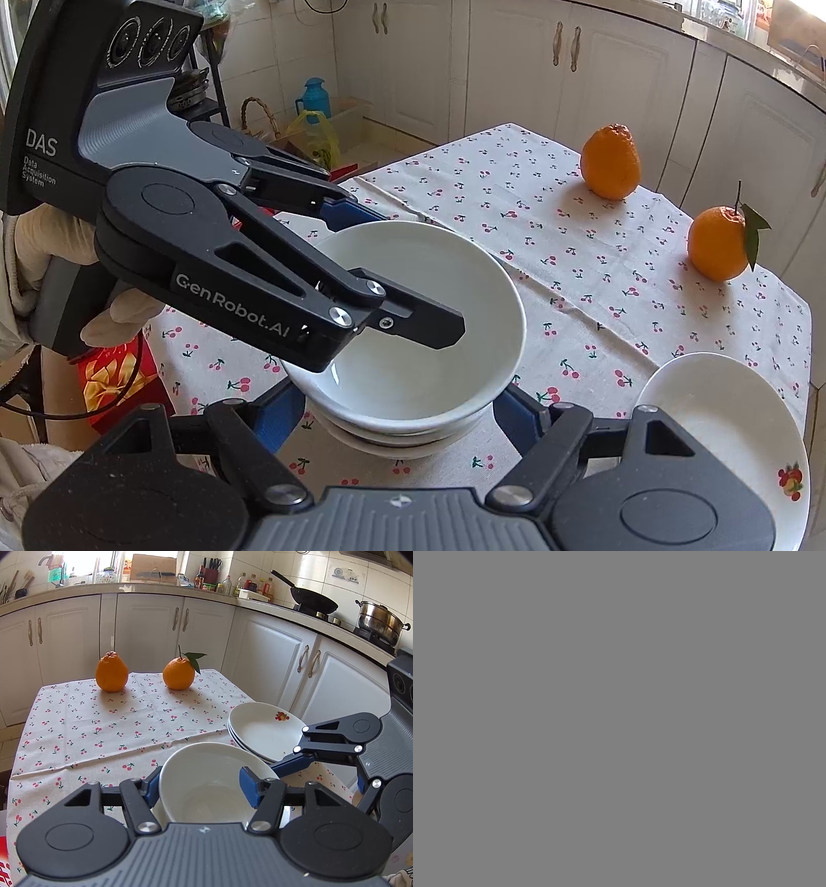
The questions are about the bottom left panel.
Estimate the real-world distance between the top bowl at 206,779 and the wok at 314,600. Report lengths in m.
1.12

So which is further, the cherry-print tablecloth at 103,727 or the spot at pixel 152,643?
spot at pixel 152,643

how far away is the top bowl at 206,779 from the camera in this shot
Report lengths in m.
0.17

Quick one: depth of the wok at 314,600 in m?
0.77

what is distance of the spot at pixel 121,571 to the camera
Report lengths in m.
0.95

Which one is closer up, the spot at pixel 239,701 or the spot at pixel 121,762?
spot at pixel 121,762

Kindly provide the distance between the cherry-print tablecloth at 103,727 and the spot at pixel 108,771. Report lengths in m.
0.11

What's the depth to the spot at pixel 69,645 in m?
0.77

